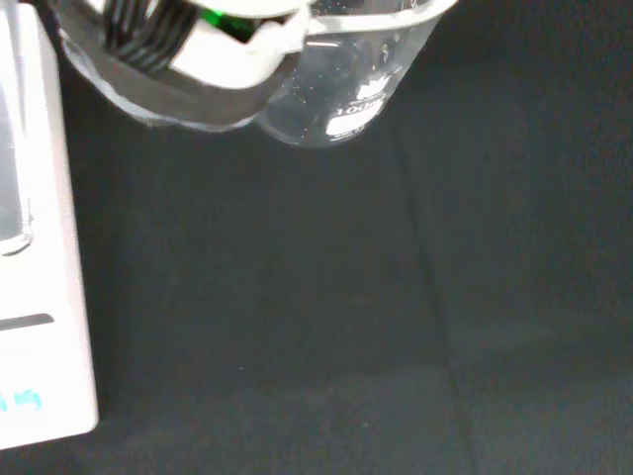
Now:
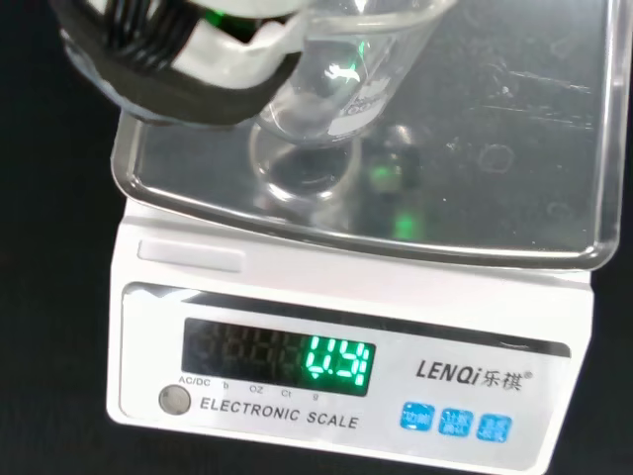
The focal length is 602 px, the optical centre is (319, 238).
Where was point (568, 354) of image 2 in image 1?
[53, 321]
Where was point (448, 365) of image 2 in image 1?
out of view
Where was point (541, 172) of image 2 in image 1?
out of view
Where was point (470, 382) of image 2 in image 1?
out of view
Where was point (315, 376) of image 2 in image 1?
out of view
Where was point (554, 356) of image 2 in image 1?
[43, 326]
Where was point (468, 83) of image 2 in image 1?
out of view
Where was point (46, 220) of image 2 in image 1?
out of view
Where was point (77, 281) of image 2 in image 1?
out of view
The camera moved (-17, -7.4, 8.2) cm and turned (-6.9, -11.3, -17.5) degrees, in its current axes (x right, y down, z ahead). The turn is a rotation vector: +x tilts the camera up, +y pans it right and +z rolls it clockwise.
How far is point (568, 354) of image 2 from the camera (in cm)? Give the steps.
In image 1: (53, 321)
Lens distortion: small
Corrected for the turn = (53, 321) rotated by (6.9, 11.3, 17.5) degrees = (183, 185)
Parallax in x = 183 − 568 = -385 px
Pixels from centre = 183 − 319 = -136 px
Depth = (focal length × move right − pixels from centre × move ahead) ÷ parallax = (602 × (-17) − (-136) × 8.2) ÷ (-385) = (-10234 − (-1115.2)) ÷ (-385) = -9118.8 ÷ (-385) = 23.7 cm
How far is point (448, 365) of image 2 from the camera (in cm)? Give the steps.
In image 1: out of view, so can't triangulate
Depth by eye ≈ 24.4 cm
